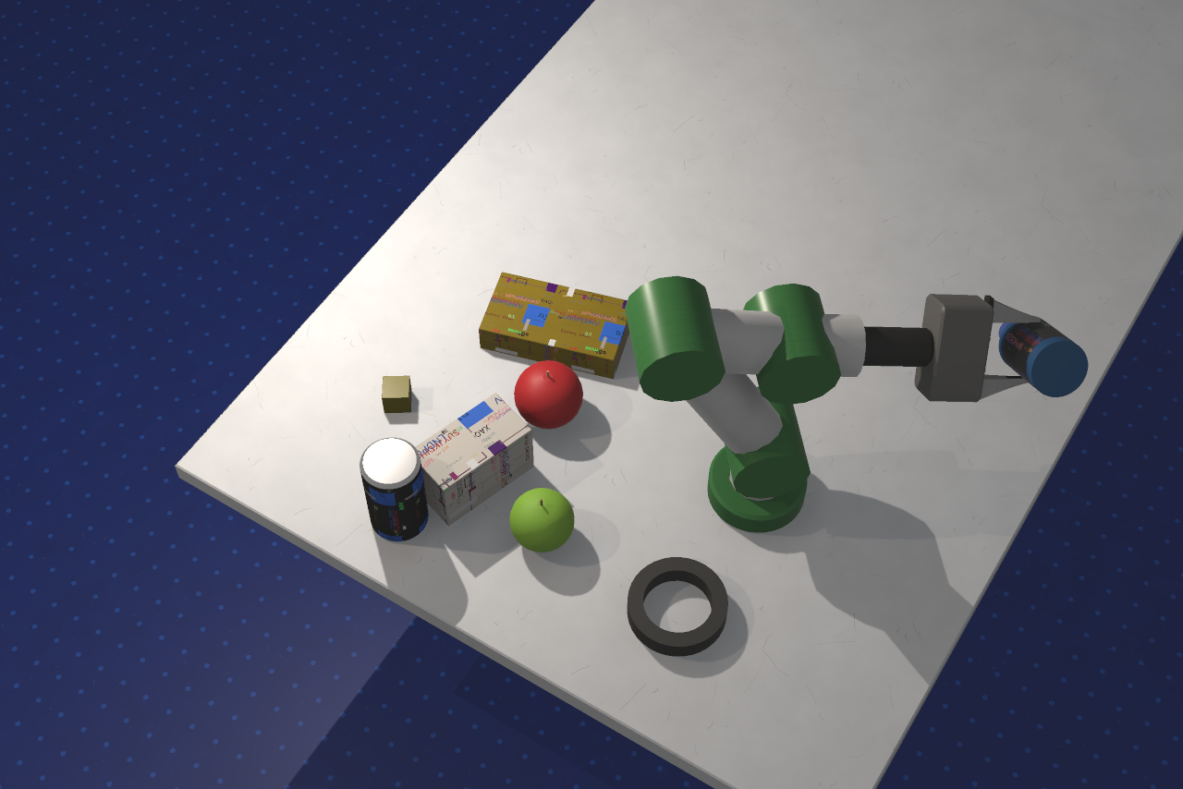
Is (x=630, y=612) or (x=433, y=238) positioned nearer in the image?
(x=630, y=612)

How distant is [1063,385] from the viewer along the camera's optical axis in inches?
68.97

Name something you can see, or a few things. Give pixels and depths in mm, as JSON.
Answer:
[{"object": "bottle", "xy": [1042, 357], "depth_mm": 1737}, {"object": "box", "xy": [555, 324], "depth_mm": 2052}]

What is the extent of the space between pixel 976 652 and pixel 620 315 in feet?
2.951

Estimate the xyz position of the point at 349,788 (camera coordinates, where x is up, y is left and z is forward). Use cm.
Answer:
(-56.8, 34.8, 245.9)

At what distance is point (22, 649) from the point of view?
101.72 inches

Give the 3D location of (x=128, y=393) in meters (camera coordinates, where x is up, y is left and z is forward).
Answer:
(0.002, 0.775, 2.852)

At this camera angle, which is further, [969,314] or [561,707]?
[561,707]

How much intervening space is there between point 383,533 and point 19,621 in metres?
0.964

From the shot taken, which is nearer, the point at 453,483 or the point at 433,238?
the point at 453,483

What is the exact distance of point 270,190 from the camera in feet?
10.195

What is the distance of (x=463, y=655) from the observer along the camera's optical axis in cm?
257.9

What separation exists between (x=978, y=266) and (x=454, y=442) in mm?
720

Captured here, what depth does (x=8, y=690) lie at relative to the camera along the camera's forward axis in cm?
254.5

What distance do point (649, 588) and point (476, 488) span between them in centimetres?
22.5

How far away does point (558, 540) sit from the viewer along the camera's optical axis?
1883 mm

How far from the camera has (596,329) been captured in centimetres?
204.9

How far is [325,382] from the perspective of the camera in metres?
2.052
